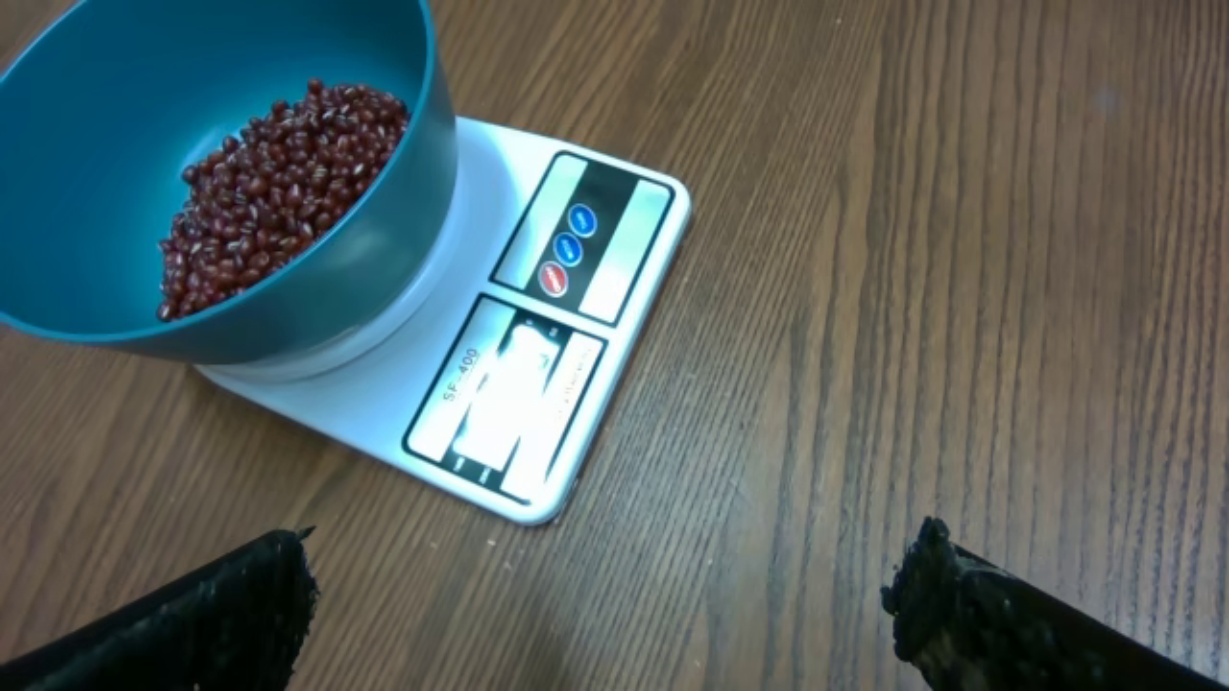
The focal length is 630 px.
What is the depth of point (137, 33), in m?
0.24
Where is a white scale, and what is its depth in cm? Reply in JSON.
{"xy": [463, 386], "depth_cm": 23.6}
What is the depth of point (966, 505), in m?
0.21
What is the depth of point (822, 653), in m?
0.20
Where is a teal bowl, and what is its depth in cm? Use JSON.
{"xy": [146, 75], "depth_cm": 25.0}
